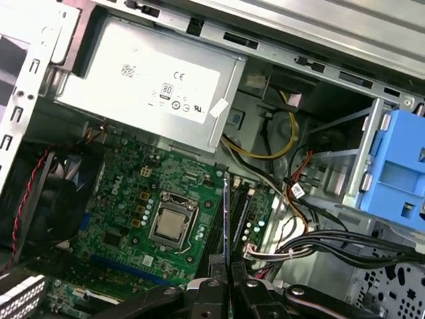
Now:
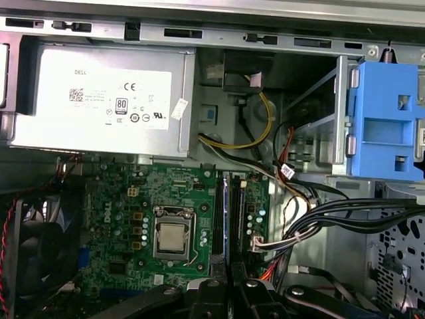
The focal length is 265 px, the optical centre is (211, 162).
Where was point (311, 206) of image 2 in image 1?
[309, 229]
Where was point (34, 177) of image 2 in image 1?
[63, 134]
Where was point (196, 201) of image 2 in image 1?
[202, 196]
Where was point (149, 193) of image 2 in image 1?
[160, 177]
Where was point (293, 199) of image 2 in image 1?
[293, 218]
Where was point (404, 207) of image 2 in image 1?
[398, 251]
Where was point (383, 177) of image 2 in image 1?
[388, 219]
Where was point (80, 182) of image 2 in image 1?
[101, 150]
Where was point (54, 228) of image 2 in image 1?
[70, 186]
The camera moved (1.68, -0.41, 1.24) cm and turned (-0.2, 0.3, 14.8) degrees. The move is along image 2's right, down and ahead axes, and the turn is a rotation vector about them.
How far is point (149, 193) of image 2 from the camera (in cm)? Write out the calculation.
Same point in image 1: (160, 177)
Lens distortion: small
Without the rotation = (160, 177) rotated by (0.2, -0.3, -14.8) degrees = (164, 189)
Shift in x = 164 - 149 = 15 px
Pixels from centre = 164 - 211 = -47 px
Depth = (focal length · move right - pixels from centre · move ahead) / shift = (265 · 1.68 - (-47) · 1.24) / 15 = (445.2 - (-58.28)) / 15 = 503.48 / 15 = 33.6 cm
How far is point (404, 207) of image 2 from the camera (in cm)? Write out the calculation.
Same point in image 1: (398, 251)
Lens distortion: small
Without the rotation = (398, 251) rotated by (0.2, -0.3, -14.8) degrees = (412, 199)
Shift in x = 412 - 404 = 8 px, too small to triangulate
Estimated depth ≈ 22.3 cm
